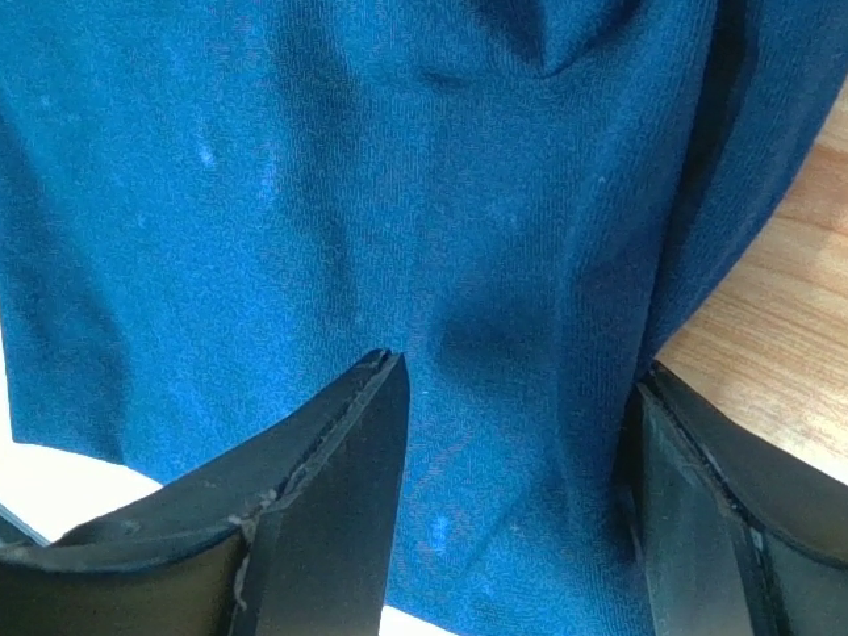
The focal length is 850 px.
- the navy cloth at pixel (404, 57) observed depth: 138 millimeters
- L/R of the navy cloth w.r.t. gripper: left
